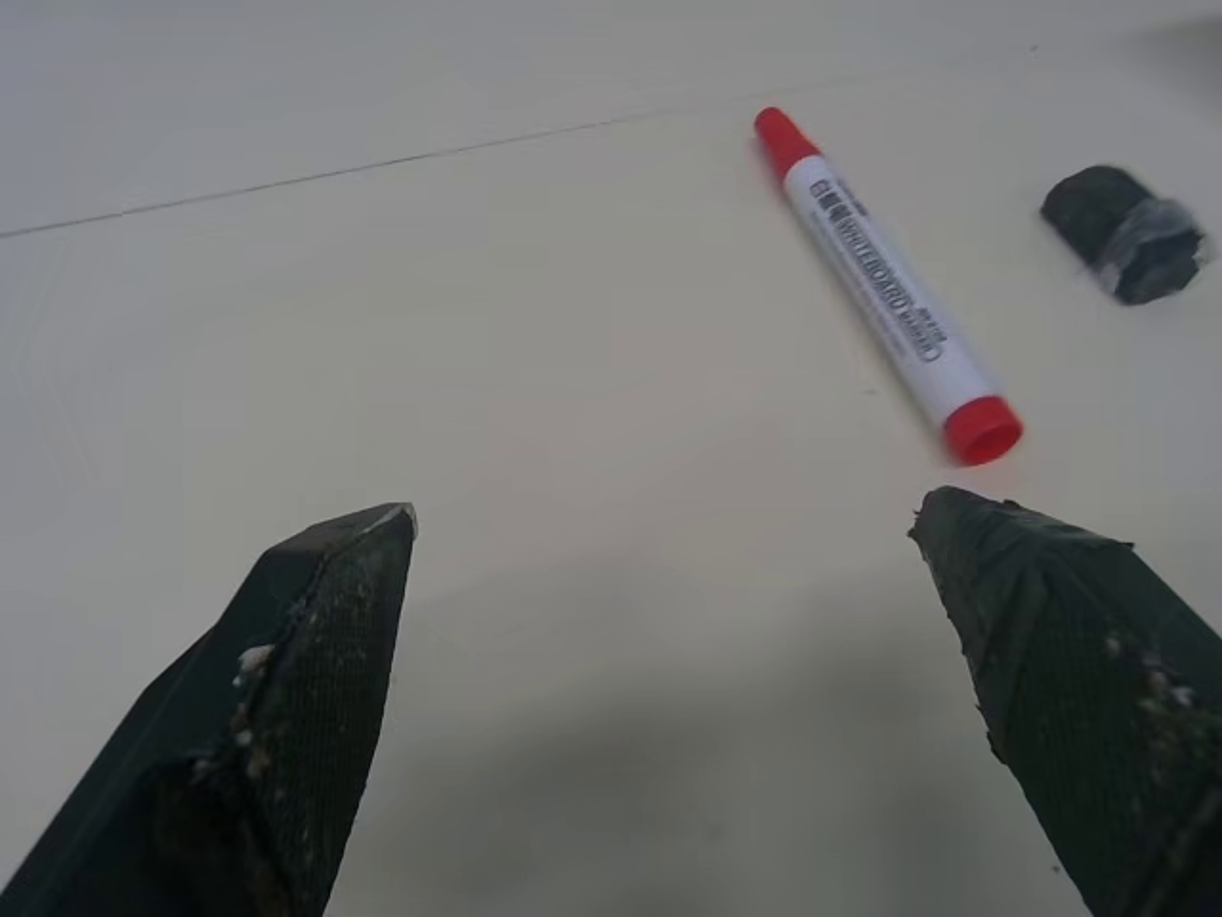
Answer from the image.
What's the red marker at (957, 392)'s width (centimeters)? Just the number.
1.5

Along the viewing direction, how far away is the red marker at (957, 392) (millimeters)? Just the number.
161

